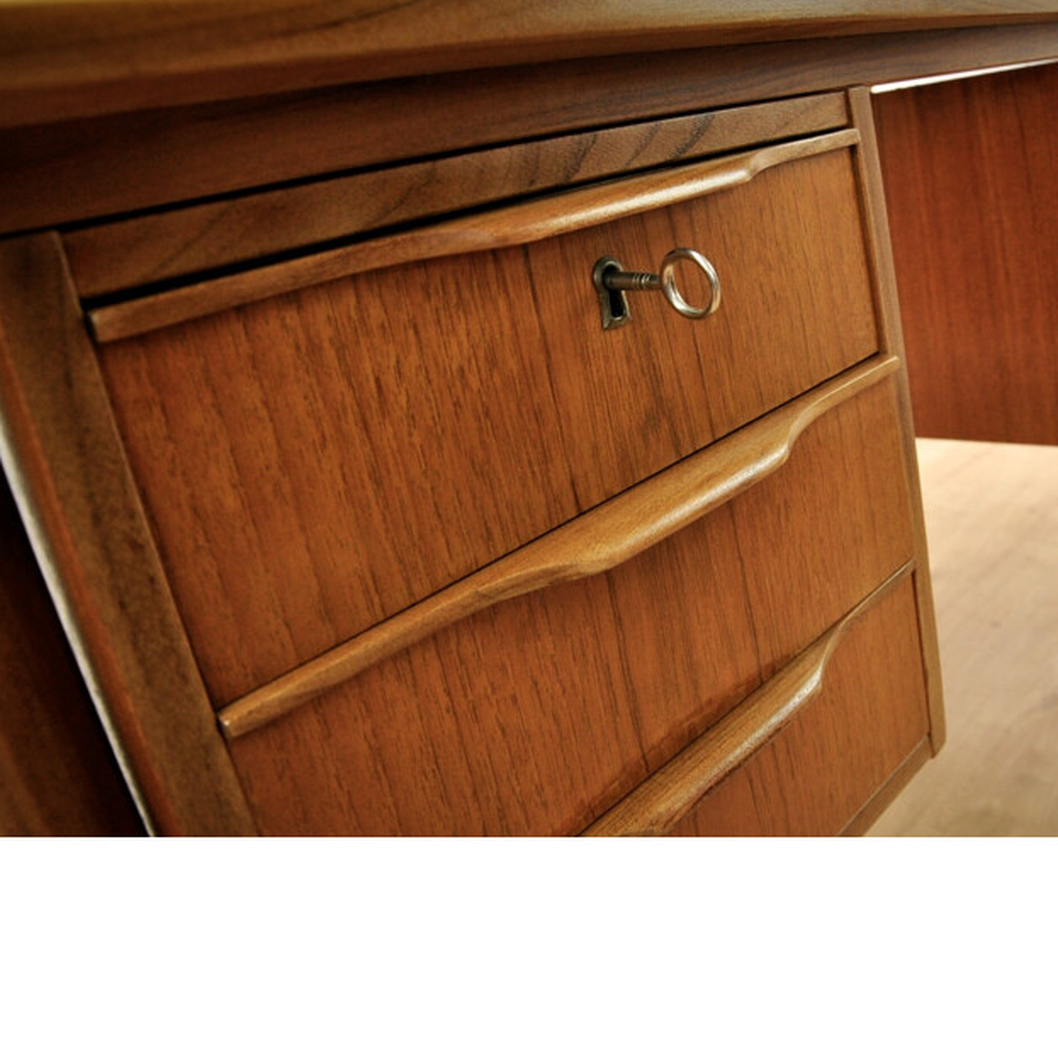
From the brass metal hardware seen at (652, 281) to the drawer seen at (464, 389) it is 0.113 m.
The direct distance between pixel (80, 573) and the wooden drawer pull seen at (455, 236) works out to 0.199 m.
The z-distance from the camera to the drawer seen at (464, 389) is 0.763 m.
